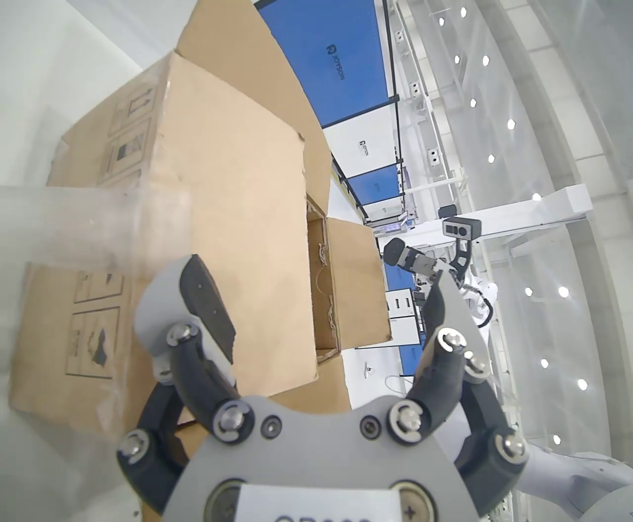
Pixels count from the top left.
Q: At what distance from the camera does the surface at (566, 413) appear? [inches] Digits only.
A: 162.1
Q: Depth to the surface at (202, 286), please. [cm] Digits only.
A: 9.9
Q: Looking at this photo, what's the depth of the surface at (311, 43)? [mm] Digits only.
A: 1892
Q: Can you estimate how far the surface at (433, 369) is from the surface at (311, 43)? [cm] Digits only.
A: 260.7
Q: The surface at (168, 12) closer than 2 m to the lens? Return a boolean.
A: true
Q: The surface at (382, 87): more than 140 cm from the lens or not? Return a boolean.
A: true
